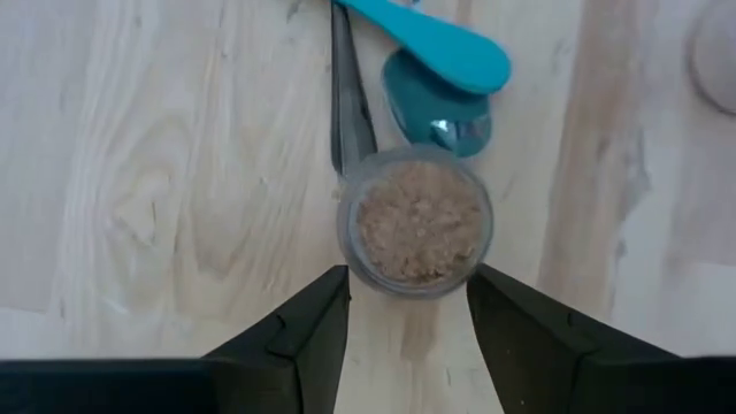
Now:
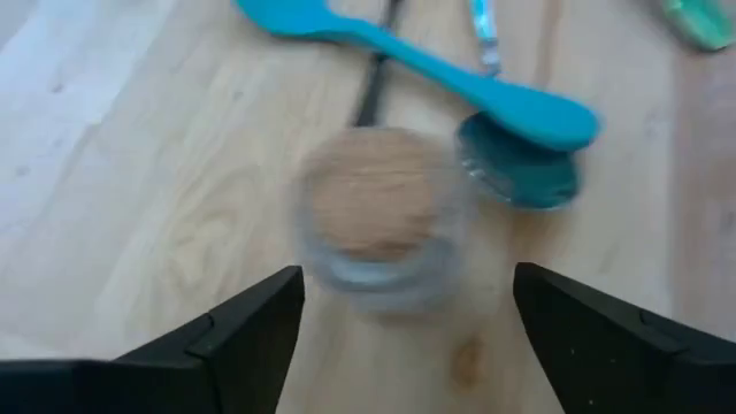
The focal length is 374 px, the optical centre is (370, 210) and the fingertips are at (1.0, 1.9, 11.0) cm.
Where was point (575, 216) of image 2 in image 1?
[485, 155]
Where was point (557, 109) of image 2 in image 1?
[478, 54]
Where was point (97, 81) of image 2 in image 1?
out of view
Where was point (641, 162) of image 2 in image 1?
[543, 97]
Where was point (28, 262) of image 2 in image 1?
out of view
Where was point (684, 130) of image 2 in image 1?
[583, 63]
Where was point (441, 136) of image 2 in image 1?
[371, 77]
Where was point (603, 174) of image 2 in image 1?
[511, 111]
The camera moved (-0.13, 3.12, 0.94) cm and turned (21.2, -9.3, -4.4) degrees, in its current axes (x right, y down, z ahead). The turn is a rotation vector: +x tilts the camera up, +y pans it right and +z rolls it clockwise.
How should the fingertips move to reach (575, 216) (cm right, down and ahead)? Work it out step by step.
Match in image 1: (485, 155)
Lens distortion: small
With the camera's turn undone = (485, 155) rotated by (-21.2, 9.3, 4.4) degrees = (558, 309)
Parallax in y = 309 − 216 = 93 px
Pixels from centre = 309 − 210 = 99 px
Depth = (focal length × move down − pixels from centre × move ahead) ÷ parallax = (374 × 3.12 − 99 × 0.94) ÷ 93 = (1166.88 − 93.06) ÷ 93 = 1073.82 ÷ 93 = 11.5 cm
Right of the camera = (x − centre x) × depth ÷ focal length = (575 − 370) × 11.5 ÷ 374 = 6.3 cm
Down from the camera = (y − centre y) × depth ÷ focal length = (216 − 210) × 11.5 ÷ 374 = 0.2 cm
From the fingertips = (right, down, depth) − fingertips = (6.3, 0.2, 11.5) − (1.0, 1.9, 11.0) = (5.3, -1.7, 0.5) cm
Between the fingers? no
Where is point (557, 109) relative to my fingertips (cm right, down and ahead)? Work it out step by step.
Match in image 1: (478, 54)
Lens distortion: small
With the camera's turn undone = (478, 54) rotated by (-21.2, 9.3, 4.4) degrees = (543, 207)
Parallax in y = 207 − 109 = 98 px
Pixels from centre = 207 − 210 = -3 px
Depth = (focal length × move down − pixels from centre × move ahead) ÷ parallax = (374 × 3.12 − (-3) × 0.94) ÷ 98 = (1166.88 − (-2.82)) ÷ 98 = 1169.7 ÷ 98 = 11.9 cm
Right of the camera = (x − centre x) × depth ÷ focal length = (557 − 370) × 11.9 ÷ 374 = 6.0 cm
Down from the camera = (y − centre y) × depth ÷ focal length = (109 − 210) × 11.9 ÷ 374 = -3.2 cm
From the fingertips = (right, down, depth) − fingertips = (6.0, -3.2, 11.9) − (1.0, 1.9, 11.0) = (5.0, -5.1, 0.9) cm
Between the fingers? no
